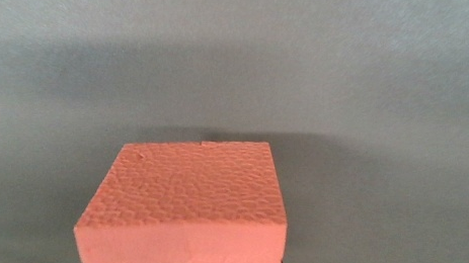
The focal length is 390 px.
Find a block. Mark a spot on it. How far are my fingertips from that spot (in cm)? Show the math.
Where the fingertips would meet: at (194, 252), depth ≈ 16.4 cm
Block: at (180, 230), depth ≈ 11.1 cm
Ahead = object depth - fingertip depth = 11.1 - 16.4 = -5.3 cm
Right of the fingertips ≈ 0.0 cm
Down from the fingertips ≈ -2.6 cm
Total distance = √(ahead² + right² + down²) = √((-5.3)² + 0.0² + (-2.6)²) = 5.9 cm
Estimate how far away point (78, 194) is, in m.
0.221
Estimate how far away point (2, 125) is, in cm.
22.1
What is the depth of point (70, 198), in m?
0.223
